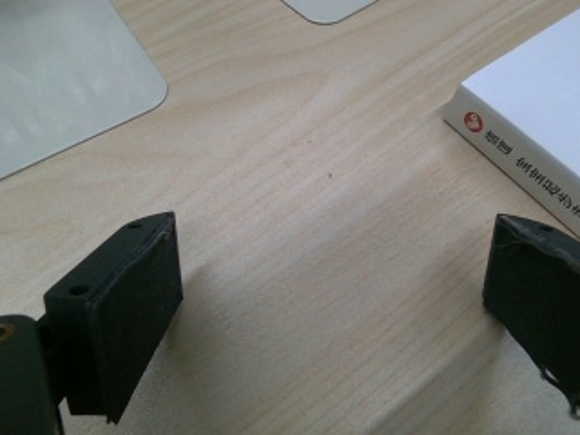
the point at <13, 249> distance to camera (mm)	112
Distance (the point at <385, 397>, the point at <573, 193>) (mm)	73
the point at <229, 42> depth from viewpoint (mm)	150
